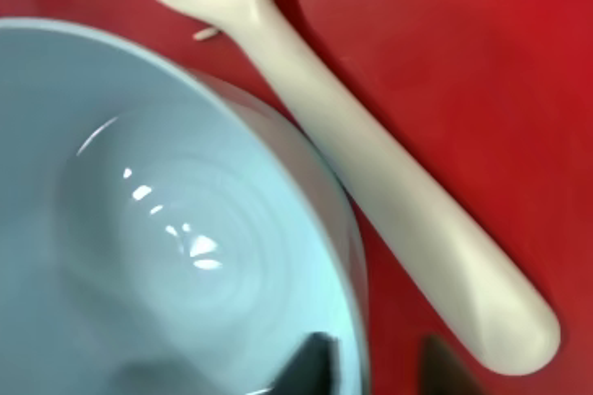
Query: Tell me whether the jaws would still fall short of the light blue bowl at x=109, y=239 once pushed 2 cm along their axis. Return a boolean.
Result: True
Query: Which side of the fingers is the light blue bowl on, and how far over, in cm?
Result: 7.1 cm to the left
